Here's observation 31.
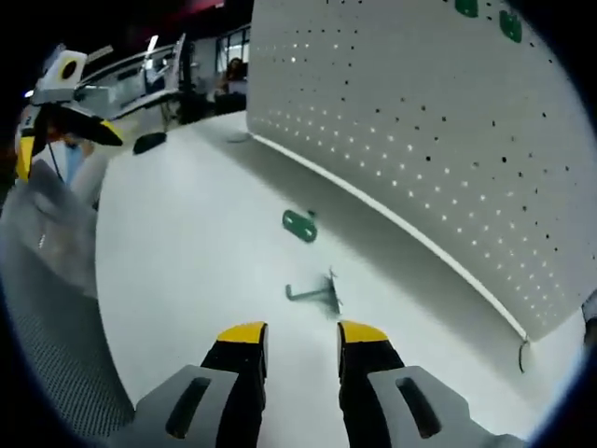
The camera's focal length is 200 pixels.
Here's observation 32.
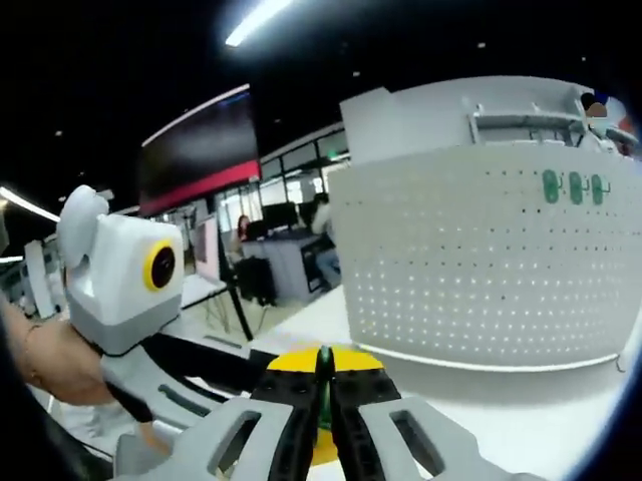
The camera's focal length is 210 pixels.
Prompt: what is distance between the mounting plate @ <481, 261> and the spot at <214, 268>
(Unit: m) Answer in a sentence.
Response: The actual distance between the mounting plate @ <481, 261> and the spot at <214, 268> is close to 0.755 m.

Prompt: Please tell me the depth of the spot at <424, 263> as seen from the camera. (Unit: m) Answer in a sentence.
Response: The picture puts the spot at <424, 263> at a depth of 0.302 m.

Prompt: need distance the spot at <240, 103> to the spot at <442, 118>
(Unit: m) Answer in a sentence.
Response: As the crow flies, the spot at <240, 103> to the spot at <442, 118> is 2.593 m.

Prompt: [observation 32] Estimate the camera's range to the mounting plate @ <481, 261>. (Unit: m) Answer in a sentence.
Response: Relative to the camera, the mounting plate @ <481, 261> sits at a depth of 0.243 m.

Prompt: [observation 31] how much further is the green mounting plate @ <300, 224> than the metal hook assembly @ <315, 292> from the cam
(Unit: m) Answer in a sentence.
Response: Taking the metal hook assembly @ <315, 292> as the reference, the green mounting plate @ <300, 224> is farther away by 0.036 m.

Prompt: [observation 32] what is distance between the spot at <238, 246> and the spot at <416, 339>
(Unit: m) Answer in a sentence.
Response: The Euclidean distance from the spot at <238, 246> to the spot at <416, 339> measures 3.005 m.

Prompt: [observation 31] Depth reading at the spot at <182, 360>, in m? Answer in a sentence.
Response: As far as I can tell, the spot at <182, 360> is 0.110 m from the camera.

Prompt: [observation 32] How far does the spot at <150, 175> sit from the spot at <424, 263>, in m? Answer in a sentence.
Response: Between the spot at <424, 263> and the spot at <150, 175>, the distance is 0.932 m.

